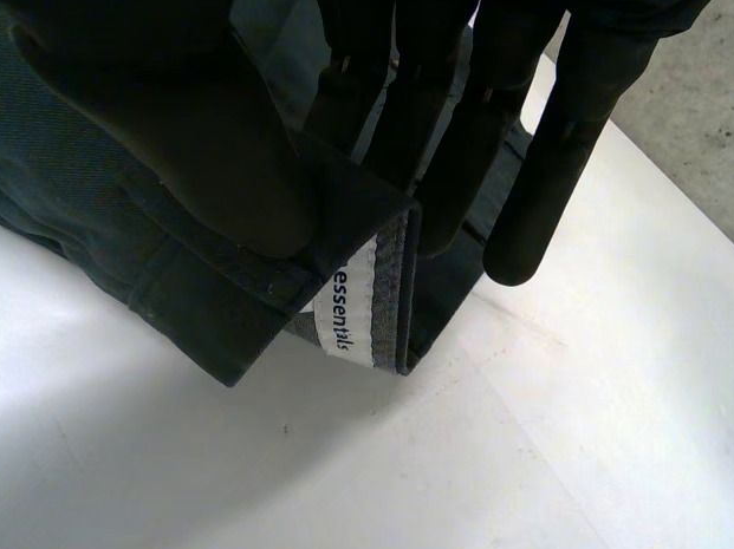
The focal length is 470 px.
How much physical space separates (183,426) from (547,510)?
0.502 feet

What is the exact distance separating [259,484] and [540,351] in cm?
16.9

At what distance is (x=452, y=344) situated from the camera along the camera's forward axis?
22.2 cm

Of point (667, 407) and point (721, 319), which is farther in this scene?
point (721, 319)

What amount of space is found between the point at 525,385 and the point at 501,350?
0.80 inches

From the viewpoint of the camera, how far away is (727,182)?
56.9cm

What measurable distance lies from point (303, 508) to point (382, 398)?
0.170 ft

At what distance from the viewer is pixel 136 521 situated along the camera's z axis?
0.125 meters

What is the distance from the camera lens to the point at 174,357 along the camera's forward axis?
0.504ft

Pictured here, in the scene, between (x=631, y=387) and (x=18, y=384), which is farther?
(x=631, y=387)

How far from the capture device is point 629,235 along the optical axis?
0.407 meters

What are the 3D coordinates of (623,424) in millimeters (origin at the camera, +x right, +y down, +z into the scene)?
(140, 82, 254)

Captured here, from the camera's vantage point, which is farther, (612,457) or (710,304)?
(710,304)

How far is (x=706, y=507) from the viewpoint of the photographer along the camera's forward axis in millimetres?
251

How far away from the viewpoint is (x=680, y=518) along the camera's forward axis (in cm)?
23.6

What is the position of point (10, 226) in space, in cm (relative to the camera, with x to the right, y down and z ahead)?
(-11.7, -1.6, 15.0)

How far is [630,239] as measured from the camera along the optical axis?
1.321ft
